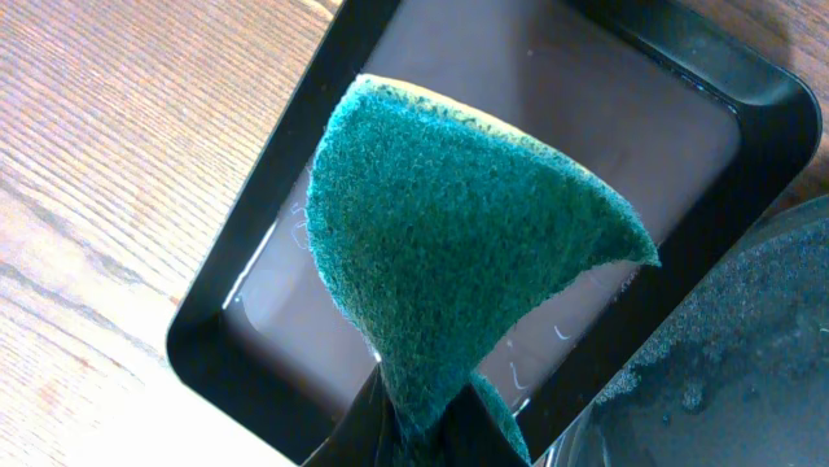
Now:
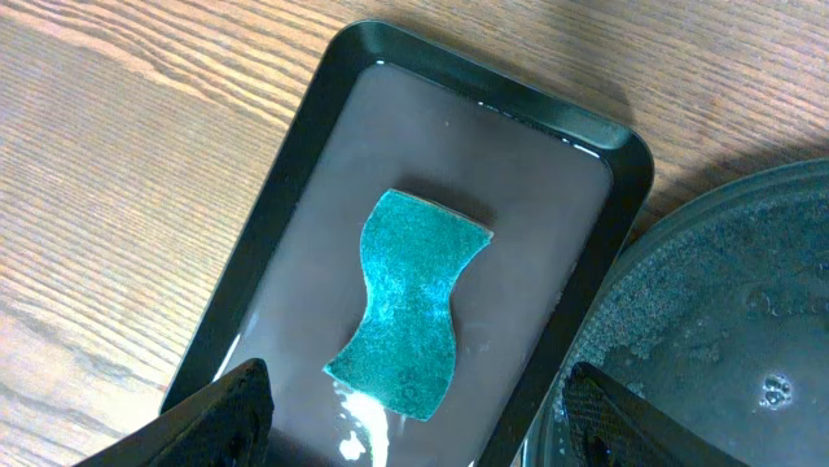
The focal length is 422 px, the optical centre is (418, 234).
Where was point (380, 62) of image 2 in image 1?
out of view
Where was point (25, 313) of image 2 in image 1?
[31, 199]
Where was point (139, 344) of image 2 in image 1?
[150, 251]
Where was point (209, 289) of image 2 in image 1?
[226, 203]
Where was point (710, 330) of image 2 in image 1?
[808, 343]
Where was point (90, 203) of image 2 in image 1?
[95, 83]
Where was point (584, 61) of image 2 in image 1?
out of view
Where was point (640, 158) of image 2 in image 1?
[801, 127]
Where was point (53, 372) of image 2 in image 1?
[64, 266]
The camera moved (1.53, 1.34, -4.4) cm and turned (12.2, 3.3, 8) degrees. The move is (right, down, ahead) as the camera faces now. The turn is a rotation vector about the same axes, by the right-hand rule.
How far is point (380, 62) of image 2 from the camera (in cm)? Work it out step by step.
Same point in image 1: out of view, so can't triangulate
Depth: about 26.9 cm
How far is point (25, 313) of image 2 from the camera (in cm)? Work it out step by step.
Same point in image 1: (31, 199)
Lens distortion: small
With the camera's turn undone = (31, 199) rotated by (-12.2, -3.3, -8) degrees = (-19, 350)
Disparity in x = -19 - 25 = -44 px
Pixels from centre = -19 - 418 = -437 px
Depth = (focal length * move right - pixels from centre * move ahead) / disparity = (422 * 1.53 - (-437) * (-4.4)) / (-44) = (645.66 - 1922.8) / (-44) = -1277.14 / (-44) = 29.0 cm
